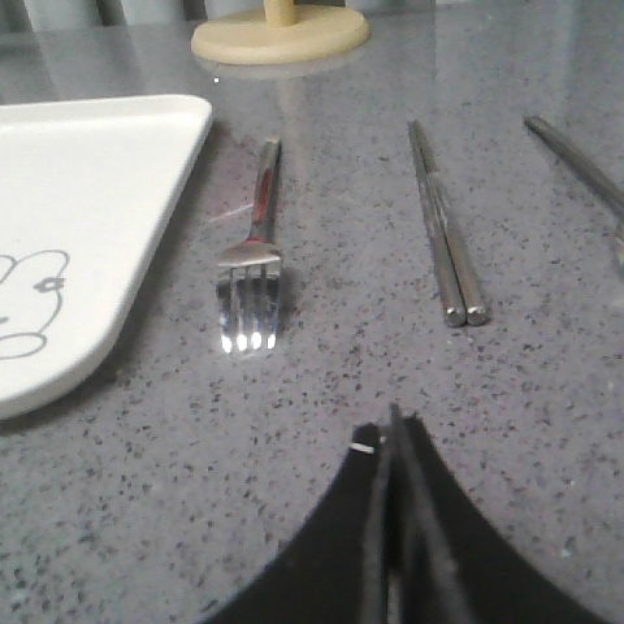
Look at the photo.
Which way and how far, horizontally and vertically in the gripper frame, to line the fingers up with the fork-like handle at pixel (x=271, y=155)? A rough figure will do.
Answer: 6 cm left; 2 cm up
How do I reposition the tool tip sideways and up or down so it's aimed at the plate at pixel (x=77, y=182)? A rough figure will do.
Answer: 16 cm left; 1 cm up
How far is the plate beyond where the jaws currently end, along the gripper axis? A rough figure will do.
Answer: 23 cm
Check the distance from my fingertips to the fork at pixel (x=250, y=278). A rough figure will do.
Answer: 14 cm
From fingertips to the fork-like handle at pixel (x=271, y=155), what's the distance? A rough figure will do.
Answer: 26 cm
